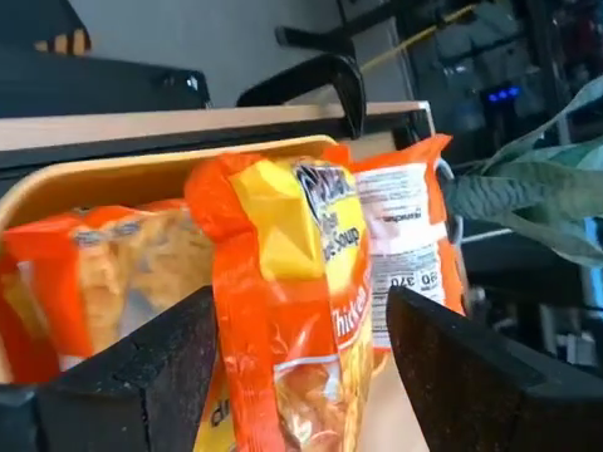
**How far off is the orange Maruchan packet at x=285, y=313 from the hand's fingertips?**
0.6 centimeters.

